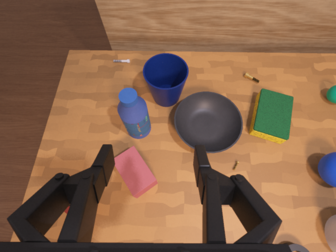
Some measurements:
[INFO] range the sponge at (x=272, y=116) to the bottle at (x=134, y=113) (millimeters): 285
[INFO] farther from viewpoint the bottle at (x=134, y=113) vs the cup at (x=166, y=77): cup
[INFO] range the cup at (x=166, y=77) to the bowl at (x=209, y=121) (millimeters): 143
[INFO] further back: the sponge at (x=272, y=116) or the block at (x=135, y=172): sponge
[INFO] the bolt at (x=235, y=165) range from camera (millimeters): 393
